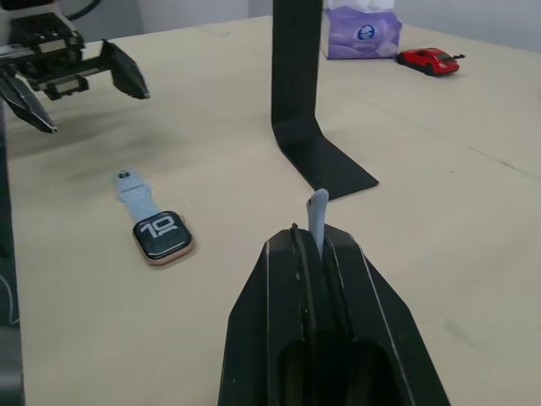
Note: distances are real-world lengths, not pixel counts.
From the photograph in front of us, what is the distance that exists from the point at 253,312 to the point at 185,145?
29.9cm

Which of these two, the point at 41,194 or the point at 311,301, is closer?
the point at 311,301

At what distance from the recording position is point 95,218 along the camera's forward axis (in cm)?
25.6

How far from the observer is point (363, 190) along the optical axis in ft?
0.925

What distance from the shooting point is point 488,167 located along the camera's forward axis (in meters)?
0.306

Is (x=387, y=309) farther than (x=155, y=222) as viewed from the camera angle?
No

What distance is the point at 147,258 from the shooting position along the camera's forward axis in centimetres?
21.9

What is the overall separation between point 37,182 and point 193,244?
171 millimetres

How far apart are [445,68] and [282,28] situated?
326mm

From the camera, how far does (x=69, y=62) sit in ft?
0.981

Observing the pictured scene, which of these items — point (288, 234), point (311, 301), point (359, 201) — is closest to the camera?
point (311, 301)

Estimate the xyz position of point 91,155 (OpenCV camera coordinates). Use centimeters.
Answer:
(-17.5, -4.5, 32.5)

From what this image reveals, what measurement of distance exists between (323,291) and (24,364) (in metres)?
0.185

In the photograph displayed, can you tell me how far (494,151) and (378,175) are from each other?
0.130 metres

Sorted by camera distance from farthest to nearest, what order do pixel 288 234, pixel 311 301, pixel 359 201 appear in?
pixel 359 201, pixel 288 234, pixel 311 301

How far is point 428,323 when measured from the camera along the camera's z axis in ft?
0.605

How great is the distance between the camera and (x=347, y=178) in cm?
29.5

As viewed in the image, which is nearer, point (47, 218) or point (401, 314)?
point (401, 314)

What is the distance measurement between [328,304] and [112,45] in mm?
327

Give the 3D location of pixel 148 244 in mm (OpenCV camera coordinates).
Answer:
(-82, 29, 224)

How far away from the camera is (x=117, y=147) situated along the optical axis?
0.337m

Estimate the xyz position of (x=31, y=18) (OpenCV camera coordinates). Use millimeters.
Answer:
(-200, -154, 276)

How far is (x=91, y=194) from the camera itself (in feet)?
0.912
